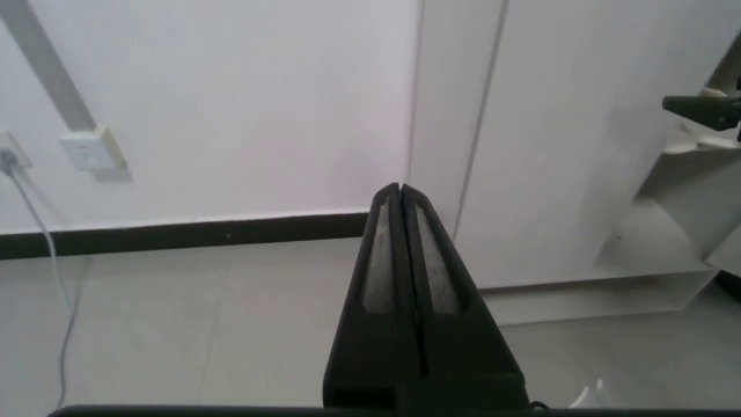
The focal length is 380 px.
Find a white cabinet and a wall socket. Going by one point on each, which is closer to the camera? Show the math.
White cabinet: pixel (556, 138), depth ≈ 41.5 cm
Wall socket: pixel (94, 147), depth ≈ 59.1 cm
Compare the depths: 41.5 < 59.1
Closer to the camera: white cabinet
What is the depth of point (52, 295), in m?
0.693
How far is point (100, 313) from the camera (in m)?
0.675
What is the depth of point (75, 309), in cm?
67.9
